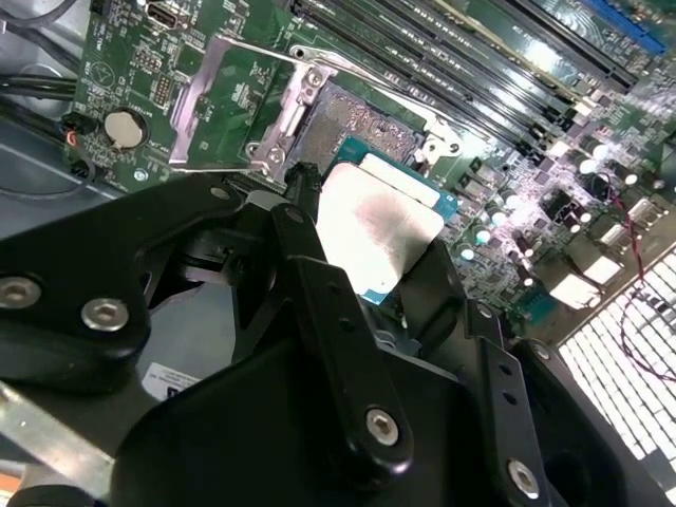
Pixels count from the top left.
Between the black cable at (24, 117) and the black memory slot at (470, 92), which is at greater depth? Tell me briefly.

Farther: the black cable

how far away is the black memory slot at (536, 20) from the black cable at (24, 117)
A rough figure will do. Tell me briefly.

About 0.28 m.

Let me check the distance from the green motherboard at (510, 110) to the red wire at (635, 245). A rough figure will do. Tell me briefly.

0.10 m

